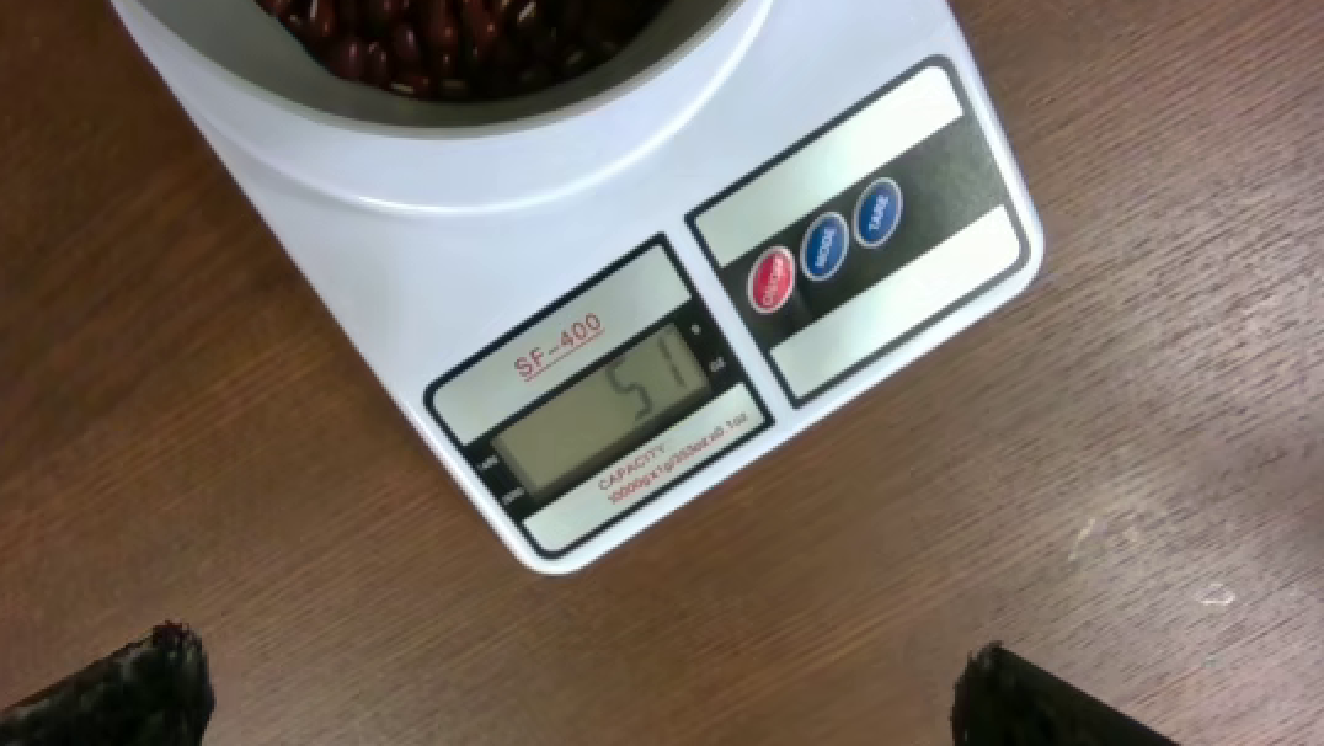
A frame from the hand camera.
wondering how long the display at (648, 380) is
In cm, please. It's about 5 centimeters long.
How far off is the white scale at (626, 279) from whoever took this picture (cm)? It's 19 centimeters away.
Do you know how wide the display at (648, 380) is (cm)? 2 centimeters wide.
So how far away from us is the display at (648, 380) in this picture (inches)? Somewhere near 8 inches.
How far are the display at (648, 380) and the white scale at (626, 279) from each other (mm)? The distance is about 25 millimeters.
